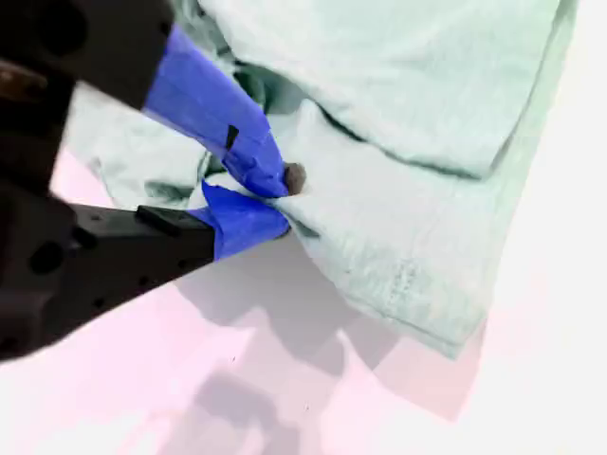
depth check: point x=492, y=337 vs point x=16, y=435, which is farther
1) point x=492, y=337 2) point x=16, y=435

2) point x=16, y=435

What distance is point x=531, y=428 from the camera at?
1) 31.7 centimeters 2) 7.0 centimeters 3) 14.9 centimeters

3) 14.9 centimeters

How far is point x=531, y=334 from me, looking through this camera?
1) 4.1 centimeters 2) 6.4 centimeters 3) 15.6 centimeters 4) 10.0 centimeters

3) 15.6 centimeters

